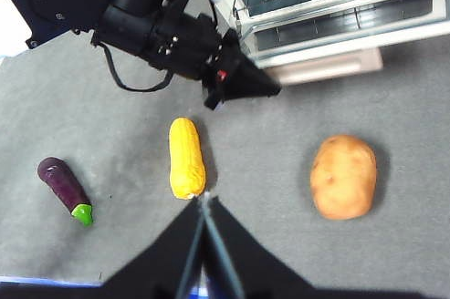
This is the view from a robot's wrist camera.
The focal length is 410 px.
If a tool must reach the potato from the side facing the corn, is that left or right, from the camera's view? left
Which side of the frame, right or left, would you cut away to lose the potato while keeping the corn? right
